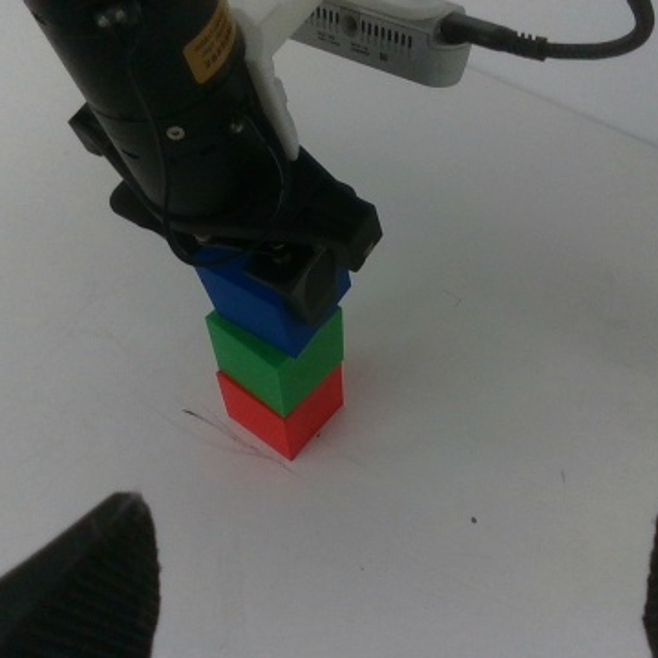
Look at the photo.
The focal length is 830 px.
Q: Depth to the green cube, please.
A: 16.1 in
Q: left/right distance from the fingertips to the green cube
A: Left by 2.0 in
